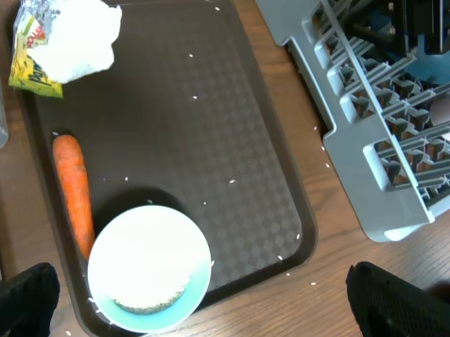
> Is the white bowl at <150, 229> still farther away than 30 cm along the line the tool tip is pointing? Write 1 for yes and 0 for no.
0
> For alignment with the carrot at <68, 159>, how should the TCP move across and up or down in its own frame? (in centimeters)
left: 14.1 / down: 5.7
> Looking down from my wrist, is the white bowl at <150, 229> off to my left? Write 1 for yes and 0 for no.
1
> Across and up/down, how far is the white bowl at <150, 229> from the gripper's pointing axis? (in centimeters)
left: 5.7 / down: 12.8
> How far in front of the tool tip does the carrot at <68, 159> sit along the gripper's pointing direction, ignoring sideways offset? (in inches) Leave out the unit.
8.6
